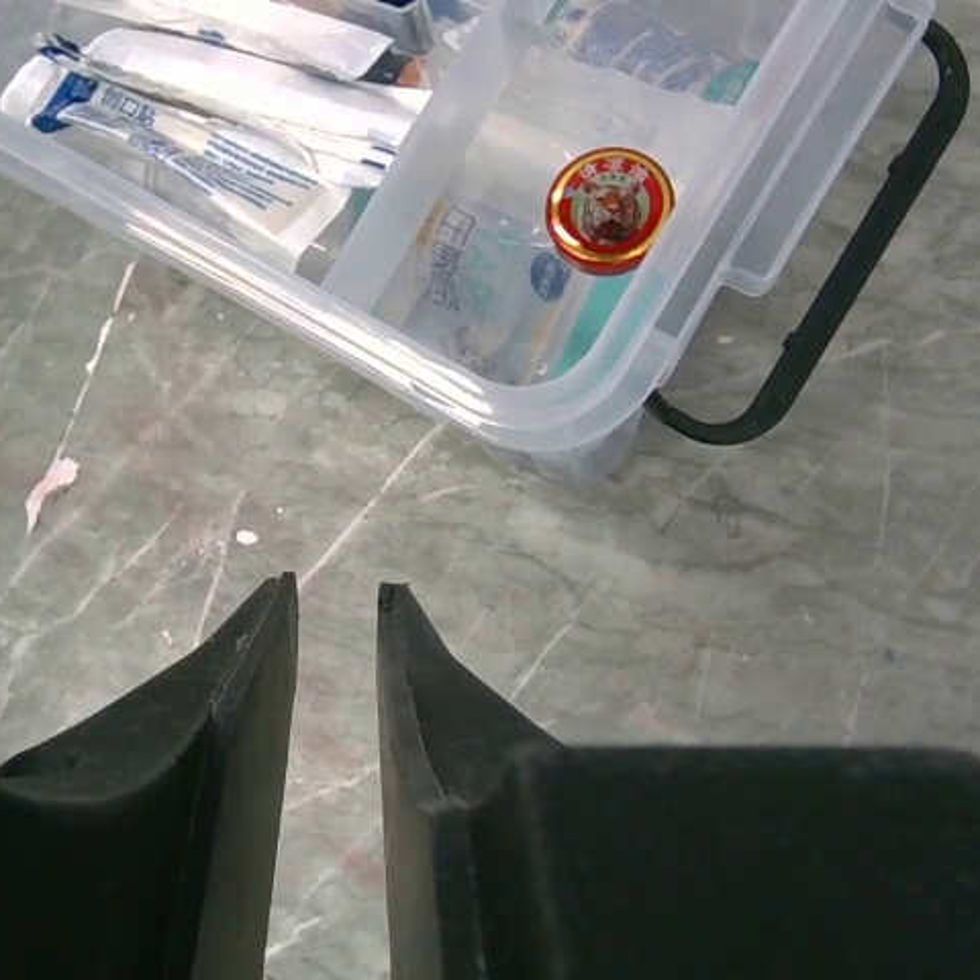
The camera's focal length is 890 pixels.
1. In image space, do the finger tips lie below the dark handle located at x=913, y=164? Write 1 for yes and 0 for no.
1.
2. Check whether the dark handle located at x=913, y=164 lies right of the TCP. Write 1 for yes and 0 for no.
1
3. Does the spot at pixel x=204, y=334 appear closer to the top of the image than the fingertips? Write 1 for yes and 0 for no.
1.
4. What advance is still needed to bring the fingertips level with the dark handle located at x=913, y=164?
10.5 centimeters from the fingertips.
